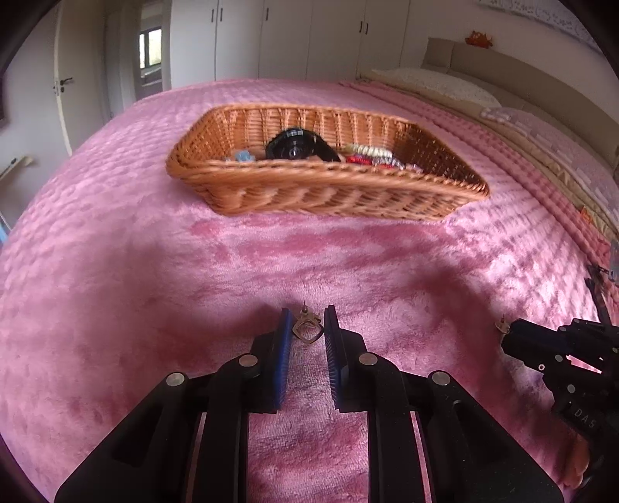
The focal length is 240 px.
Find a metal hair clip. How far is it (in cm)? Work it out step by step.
Location: (308, 320)
Edge pixels: (298, 317), (319, 338)
Span in the image = √((319 - 298)² + (338 - 317)²) = 30 px
Real span ≈ 1.7 cm
Depth = focal length × real span / span in the image = 240 × 1.7 / 30 = 13.6 cm
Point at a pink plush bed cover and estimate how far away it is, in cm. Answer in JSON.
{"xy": [125, 283], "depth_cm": 13.0}
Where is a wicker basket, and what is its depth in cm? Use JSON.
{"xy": [235, 187], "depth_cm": 15.2}
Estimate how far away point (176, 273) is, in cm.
14.4
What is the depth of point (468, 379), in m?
0.11
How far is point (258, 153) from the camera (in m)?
0.26
